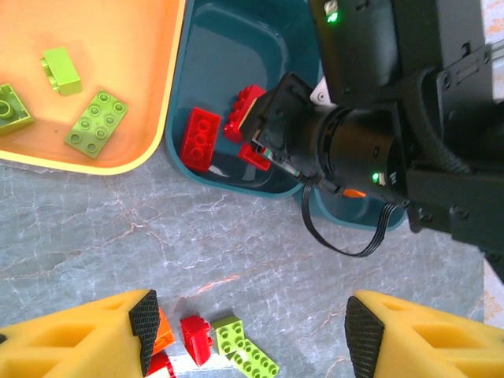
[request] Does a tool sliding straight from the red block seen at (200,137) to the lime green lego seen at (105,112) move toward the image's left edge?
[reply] yes
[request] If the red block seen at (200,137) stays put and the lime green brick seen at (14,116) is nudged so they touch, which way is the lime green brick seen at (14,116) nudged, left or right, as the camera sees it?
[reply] right
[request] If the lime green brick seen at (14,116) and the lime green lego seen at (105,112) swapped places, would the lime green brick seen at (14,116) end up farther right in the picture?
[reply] yes
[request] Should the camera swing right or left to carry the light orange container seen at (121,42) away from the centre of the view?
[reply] right
